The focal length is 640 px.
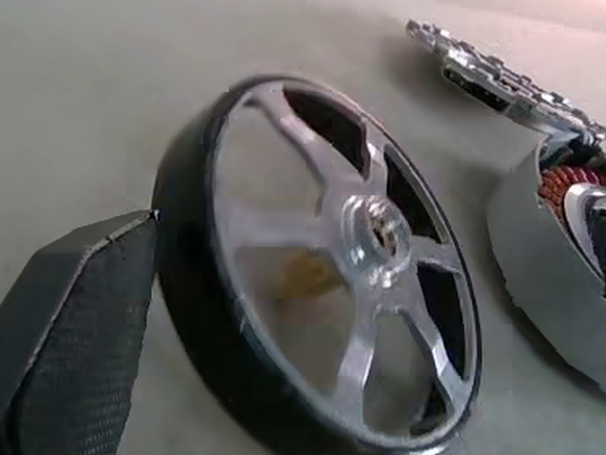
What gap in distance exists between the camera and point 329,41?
0.775 feet

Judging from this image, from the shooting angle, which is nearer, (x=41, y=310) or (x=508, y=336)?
(x=41, y=310)

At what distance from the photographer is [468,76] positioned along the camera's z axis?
22.8cm

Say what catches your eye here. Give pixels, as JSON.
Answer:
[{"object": "spoked rotor", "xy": [323, 268]}]

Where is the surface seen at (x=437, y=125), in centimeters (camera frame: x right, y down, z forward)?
(5.1, -3.9, 23.9)

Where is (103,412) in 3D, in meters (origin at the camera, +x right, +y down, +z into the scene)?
(-0.024, 0.023, 0.080)

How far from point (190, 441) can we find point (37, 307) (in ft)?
0.185

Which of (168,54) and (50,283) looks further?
(168,54)

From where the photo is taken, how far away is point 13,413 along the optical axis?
5.8cm

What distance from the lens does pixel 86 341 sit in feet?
0.240

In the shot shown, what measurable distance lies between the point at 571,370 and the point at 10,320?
0.167 meters

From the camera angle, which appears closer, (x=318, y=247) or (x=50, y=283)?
(x=50, y=283)

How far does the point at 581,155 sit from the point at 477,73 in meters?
0.047

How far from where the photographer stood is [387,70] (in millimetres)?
246

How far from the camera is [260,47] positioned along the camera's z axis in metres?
0.208

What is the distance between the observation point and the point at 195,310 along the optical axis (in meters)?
0.106

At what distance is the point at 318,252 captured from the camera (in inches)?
4.88

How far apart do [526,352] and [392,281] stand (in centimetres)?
7.6
